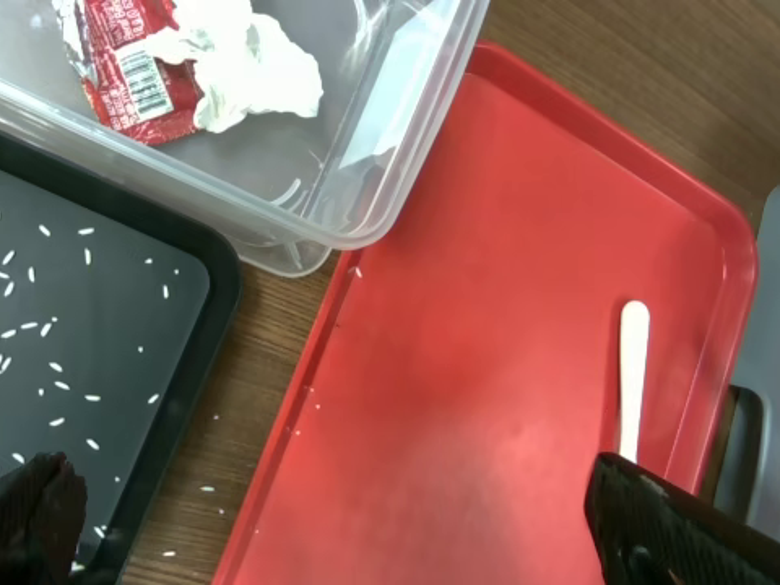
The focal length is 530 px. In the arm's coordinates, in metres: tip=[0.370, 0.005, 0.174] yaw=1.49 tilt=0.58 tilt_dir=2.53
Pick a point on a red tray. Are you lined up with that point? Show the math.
Red tray: at (444, 428)
Going straight down, the gripper lands at: (220, 372)
Offset right in the picture ≈ 0.130 m
Offset up in the picture ≈ -0.037 m
Picture right, in the arm's axes = (cos(yaw), sin(yaw)) = (cos(1.49), sin(1.49)) = (0.081, 0.997)
Picture up, in the arm's axes = (-sin(yaw), cos(yaw)) = (-0.997, 0.081)
Move = offset right * picture right + offset up * picture up = 0.130 * (0.081, 0.997) + (-0.037) * (-0.997, 0.081) = (0.047, 0.127) m
New position = tip + move = (0.370, 0.005) + (0.047, 0.127) = (0.417, 0.132) m
Length of the move = sqrt(0.047^2 + 0.127^2) = 0.135 m
Lined up (within 0.02 m)? 0.135 >= 0.02, so no
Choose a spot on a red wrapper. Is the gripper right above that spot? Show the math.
Red wrapper: at (142, 95)
Going straight down, the gripper lands at: (220, 372)
Offset right in the picture ≈ -0.041 m
Offset up in the picture ≈ 0.131 m
Picture right, in the arm's axes = (cos(yaw), sin(yaw)) = (cos(1.49), sin(1.49)) = (0.081, 0.997)
Picture up, in the arm's axes = (-sin(yaw), cos(yaw)) = (-0.997, 0.081)
Move = offset right * picture right + offset up * picture up = -0.041 * (0.081, 0.997) + 0.131 * (-0.997, 0.081) = (-0.134, -0.030) m
New position = tip + move = (0.370, 0.005) + (-0.134, -0.030) = (0.236, -0.025) m
Length of the move = sqrt((-0.134)^2 + (-0.030)^2) = 0.137 m
Lined up (within 0.02 m)? 0.137 >= 0.02, so no
